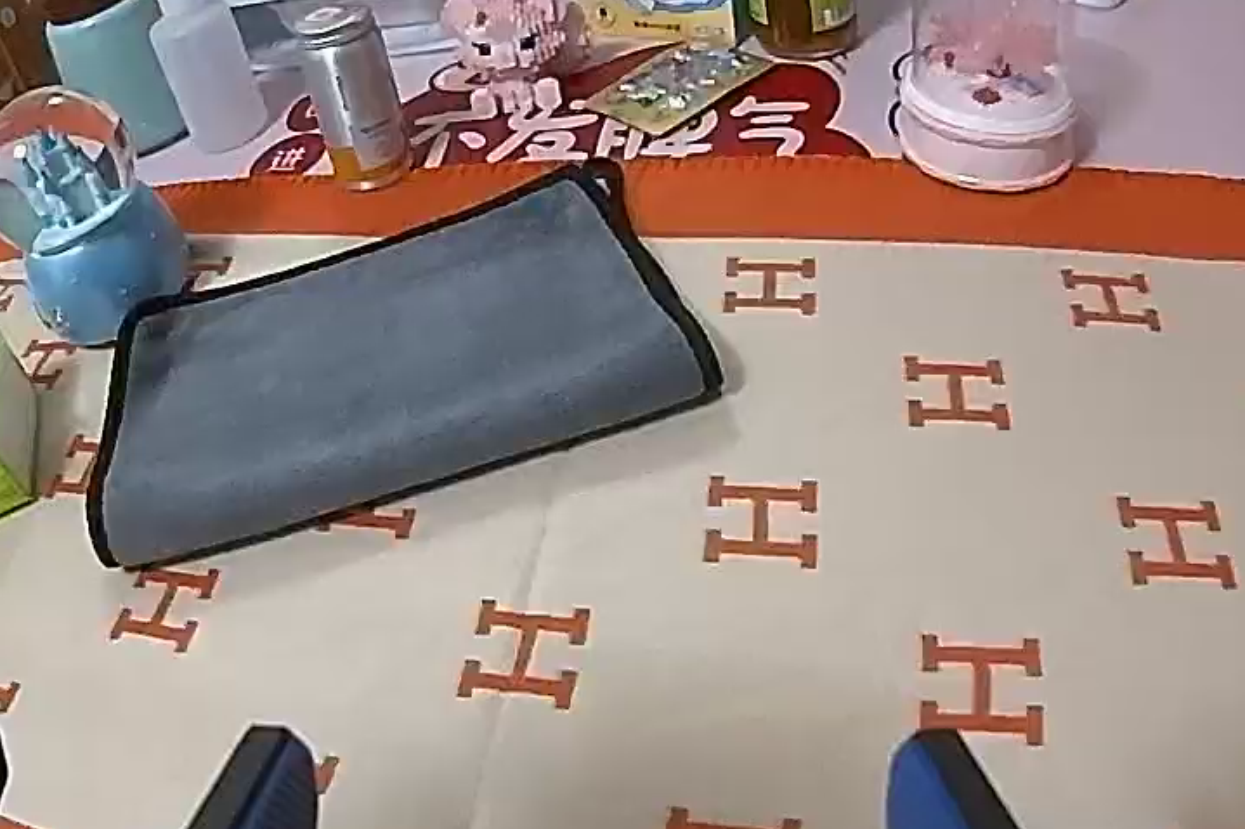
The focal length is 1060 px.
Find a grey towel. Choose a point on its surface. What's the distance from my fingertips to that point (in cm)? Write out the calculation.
Where the fingertips would meet: pixel (608, 757), depth ≈ 12.9 cm
Grey towel: pixel (505, 332), depth ≈ 51.1 cm
Ahead = object depth - fingertip depth = 51.1 - 12.9 = 38.2 cm
Right of the fingertips ≈ -4.7 cm
Down from the fingertips ≈ -10.1 cm
Distance = √(ahead² + right² + down²) = √(38.2² + (-4.7)² + (-10.1)²) = 39.8 cm
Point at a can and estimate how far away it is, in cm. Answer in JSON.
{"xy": [340, 51], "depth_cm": 58.1}
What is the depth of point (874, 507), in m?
0.425
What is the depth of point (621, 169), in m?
0.606
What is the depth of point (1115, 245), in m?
0.506
